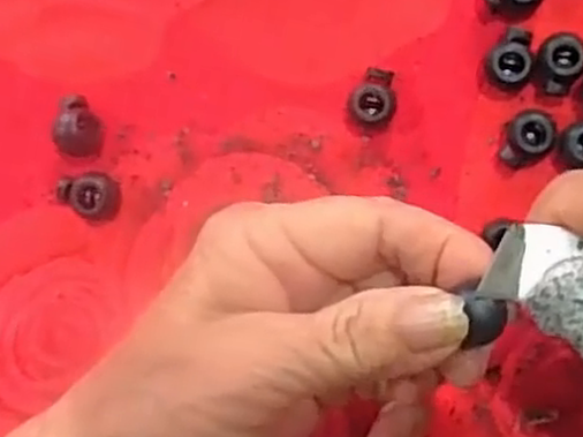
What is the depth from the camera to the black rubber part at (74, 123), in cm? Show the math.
Edge pixels: (78, 96), (78, 159)
Real size across the view ≈ 2.1 cm
Size in the image = 159 - 96 = 63 px
Focal length ≈ 840 px
Distance from the camera = focal length × real size / size in the image = 840 × 2.1 / 63 = 28.0 cm
